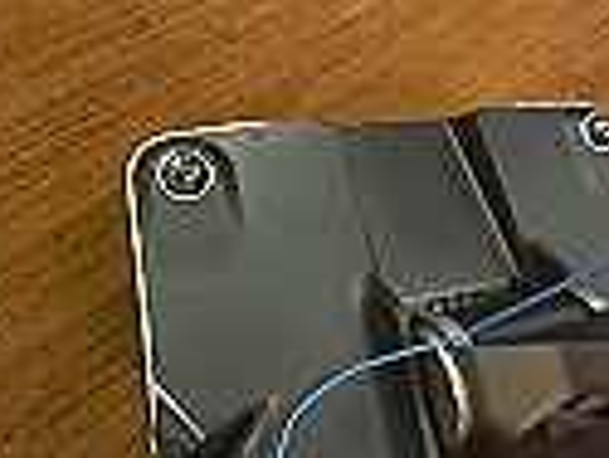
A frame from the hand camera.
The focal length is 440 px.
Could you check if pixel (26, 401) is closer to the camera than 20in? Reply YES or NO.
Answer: NO.
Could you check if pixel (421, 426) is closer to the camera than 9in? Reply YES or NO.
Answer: NO.
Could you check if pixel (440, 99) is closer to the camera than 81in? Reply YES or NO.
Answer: YES.
